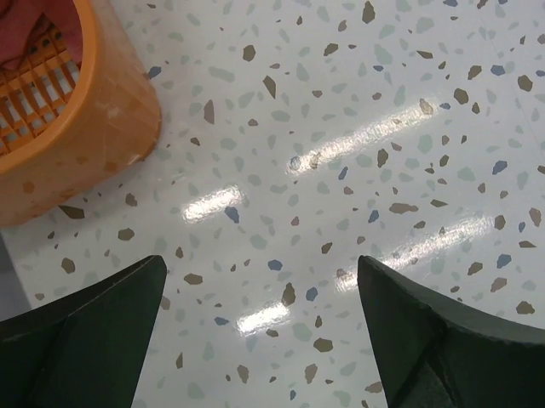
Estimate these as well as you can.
Compute the depth of point (461, 285) in camera coordinates. [centimetres] Roughly is fine. Answer: 36 cm
Estimate the distance between the camera and point (296, 244). [centimetres] Roughly is fine. Answer: 37 cm
the depth at point (219, 254)? [centimetres] Roughly is fine. Answer: 37 cm
Point (175, 307) is it farther from camera than point (114, 24)? Answer: yep
How much distance separates the camera from point (171, 252)? [centimetres] Roughly is fine. Answer: 37 cm
